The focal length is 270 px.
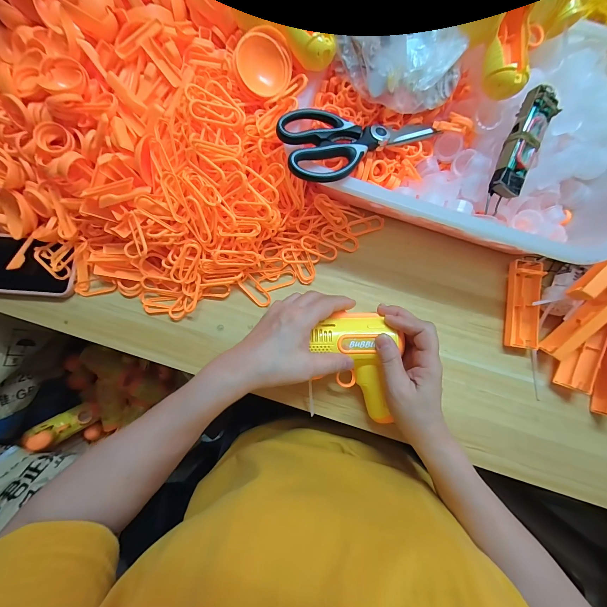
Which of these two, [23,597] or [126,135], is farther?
[126,135]

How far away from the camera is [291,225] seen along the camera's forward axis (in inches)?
13.76

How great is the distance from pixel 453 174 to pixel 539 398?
292 millimetres

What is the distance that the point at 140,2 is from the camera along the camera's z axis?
0.997 feet

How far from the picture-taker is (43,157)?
0.320m

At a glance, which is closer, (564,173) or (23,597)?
(23,597)

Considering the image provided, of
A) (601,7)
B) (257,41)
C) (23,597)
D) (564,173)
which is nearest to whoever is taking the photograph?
(23,597)

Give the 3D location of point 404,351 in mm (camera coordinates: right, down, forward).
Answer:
(113, 54, 305)

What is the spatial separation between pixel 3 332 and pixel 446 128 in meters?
0.753

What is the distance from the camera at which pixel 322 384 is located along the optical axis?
0.337 m

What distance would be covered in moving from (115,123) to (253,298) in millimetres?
249

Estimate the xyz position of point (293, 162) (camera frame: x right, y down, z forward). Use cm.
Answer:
(-1.0, -14.0, 27.0)

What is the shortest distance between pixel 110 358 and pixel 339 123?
2.409ft

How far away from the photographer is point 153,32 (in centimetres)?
30.9

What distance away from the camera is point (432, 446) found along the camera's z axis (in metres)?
0.258

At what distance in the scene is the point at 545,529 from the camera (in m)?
0.698

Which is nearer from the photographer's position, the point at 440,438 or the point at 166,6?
the point at 440,438

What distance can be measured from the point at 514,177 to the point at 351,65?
0.213 meters

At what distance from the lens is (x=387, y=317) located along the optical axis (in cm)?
29.5

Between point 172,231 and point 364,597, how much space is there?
35.8cm

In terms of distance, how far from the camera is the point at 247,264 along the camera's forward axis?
34.6 centimetres

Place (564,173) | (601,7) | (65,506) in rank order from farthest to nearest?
(601,7), (564,173), (65,506)

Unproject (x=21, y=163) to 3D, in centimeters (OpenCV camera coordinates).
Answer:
(-33.8, -16.8, 32.7)
